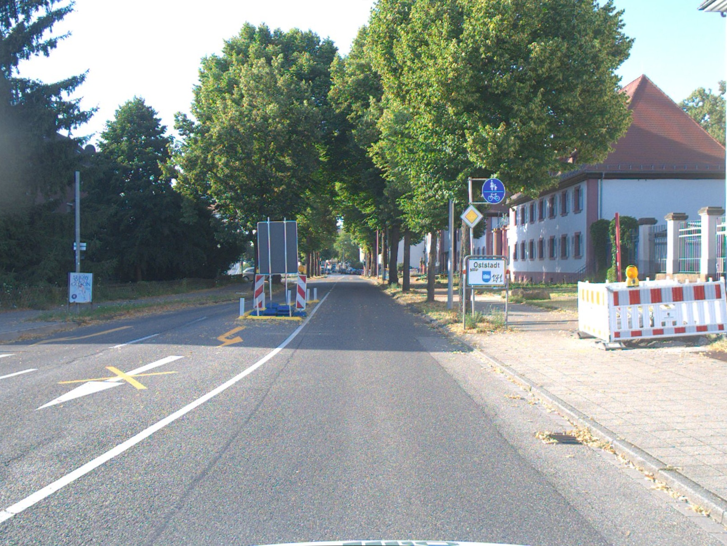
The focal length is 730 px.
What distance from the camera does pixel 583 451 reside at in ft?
21.5

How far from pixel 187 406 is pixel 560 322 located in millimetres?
12722

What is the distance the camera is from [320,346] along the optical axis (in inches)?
587

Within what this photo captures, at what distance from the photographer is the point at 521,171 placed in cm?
1821

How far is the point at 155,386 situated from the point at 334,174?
4772cm

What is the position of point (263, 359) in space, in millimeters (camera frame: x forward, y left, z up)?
(12550, 1702, -1400)

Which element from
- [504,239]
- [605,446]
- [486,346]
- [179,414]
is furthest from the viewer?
[504,239]

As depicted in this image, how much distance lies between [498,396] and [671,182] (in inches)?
1695

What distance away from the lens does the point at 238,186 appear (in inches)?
1557

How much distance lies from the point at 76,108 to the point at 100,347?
2078 centimetres

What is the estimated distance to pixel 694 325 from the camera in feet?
43.9

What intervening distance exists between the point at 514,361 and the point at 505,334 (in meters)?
4.52

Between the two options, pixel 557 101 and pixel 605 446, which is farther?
pixel 557 101

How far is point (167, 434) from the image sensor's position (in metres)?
6.85

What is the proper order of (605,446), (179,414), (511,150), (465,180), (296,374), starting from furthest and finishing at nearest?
(465,180) > (511,150) > (296,374) > (179,414) > (605,446)

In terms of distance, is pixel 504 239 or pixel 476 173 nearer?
pixel 476 173

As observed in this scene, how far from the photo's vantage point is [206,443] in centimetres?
672

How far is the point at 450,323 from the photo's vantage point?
19055 millimetres

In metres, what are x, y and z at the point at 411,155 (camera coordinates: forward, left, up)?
(19.25, -1.27, 2.93)

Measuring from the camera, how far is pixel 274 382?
10.2 metres

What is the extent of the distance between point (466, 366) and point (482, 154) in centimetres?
747

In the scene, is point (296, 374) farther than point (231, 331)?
No

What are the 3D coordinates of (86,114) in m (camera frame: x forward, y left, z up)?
(29.70, 11.24, 6.13)
